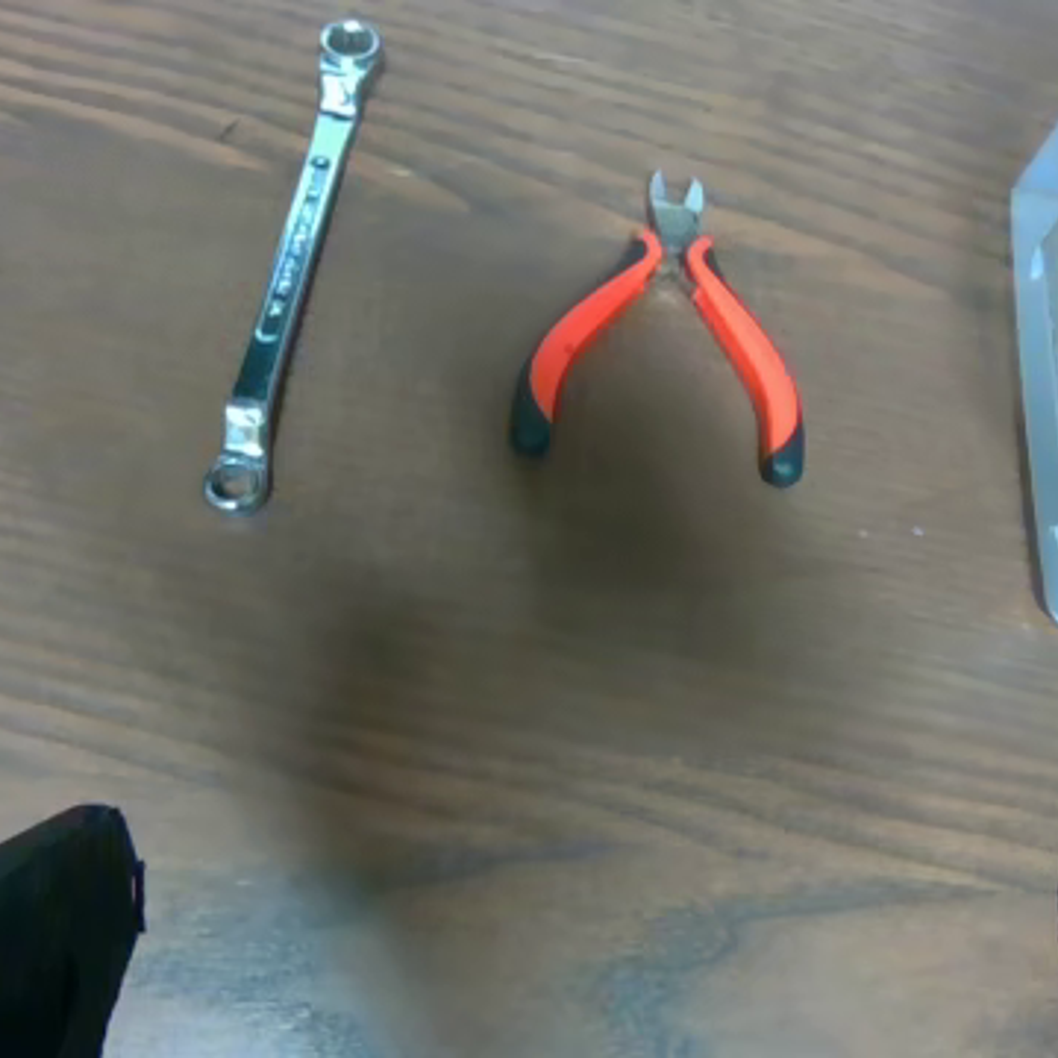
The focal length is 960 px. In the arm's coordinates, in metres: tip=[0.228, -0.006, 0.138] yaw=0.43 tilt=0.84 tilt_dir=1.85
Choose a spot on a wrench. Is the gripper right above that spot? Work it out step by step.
Wrench: pixel (345, 86)
Spot straight below the gripper: (499, 884)
Error right in the picture ≈ -0.060 m
Error up in the picture ≈ 0.236 m
Picture right, in the arm's axes = (cos(yaw), sin(yaw)) = (cos(0.43), sin(0.43)) = (0.909, 0.417)
Picture up, in the arm's axes = (-sin(yaw), cos(yaw)) = (-0.417, 0.909)
Move = error right × picture right + error up × picture up = -0.060 × (0.909, 0.417) + 0.236 × (-0.417, 0.909) = (-0.153, 0.190) m
Goal = tip + move = (0.228, -0.006) + (-0.153, 0.190) = (0.075, 0.184) m
Distance to move = √((-0.153)² + 0.190²) = 0.244 m
Lined up (within 0.02 m)? 0.244 ≥ 0.02, so no
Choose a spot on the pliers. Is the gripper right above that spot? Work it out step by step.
Pliers: pixel (671, 236)
Spot straight below the gripper: (499, 884)
Error right in the picture ≈ 0.046 m
Error up in the picture ≈ 0.194 m
Picture right, in the arm's axes = (cos(yaw), sin(yaw)) = (cos(0.43), sin(0.43)) = (0.909, 0.417)
Picture up, in the arm's axes = (-sin(yaw), cos(yaw)) = (-0.417, 0.909)
Move = error right × picture right + error up × picture up = 0.046 × (0.909, 0.417) + 0.194 × (-0.417, 0.909) = (-0.039, 0.196) m
Goal = tip + move = (0.228, -0.006) + (-0.039, 0.196) = (0.189, 0.190) m
Distance to move = √((-0.039)² + 0.196²) = 0.200 m
Lined up (within 0.02 m)? 0.200 ≥ 0.02, so no
